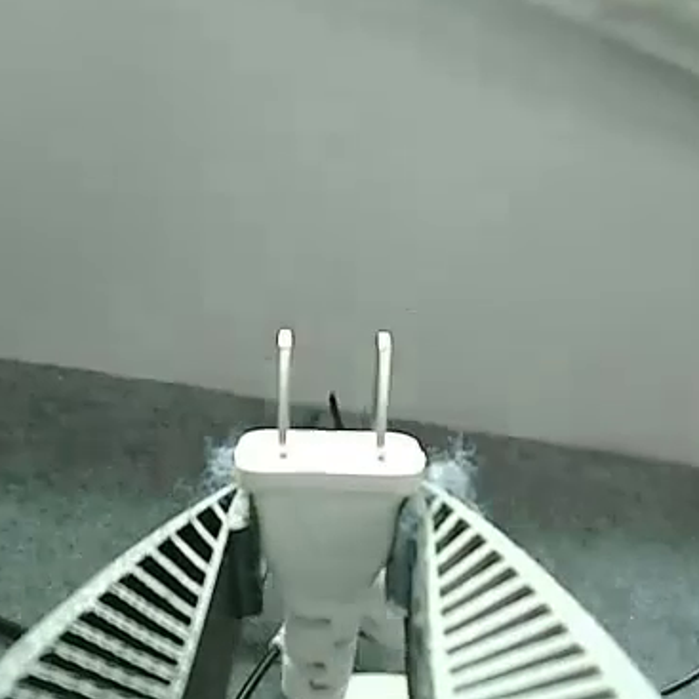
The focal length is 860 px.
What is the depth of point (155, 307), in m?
0.446
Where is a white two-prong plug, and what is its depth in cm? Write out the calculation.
Position in the image: (328, 490)
Edges: (238, 480), (392, 536)
Size in the image = sqrt((392 - 238)^2 + (536 - 480)^2) = 164 px
Physical size ≈ 2.4 cm
Distance from the camera = focal length * physical size / size in the image = 860 * 2.4 / 164 = 12.6 cm
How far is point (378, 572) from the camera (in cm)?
12.9
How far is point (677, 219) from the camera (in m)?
0.525
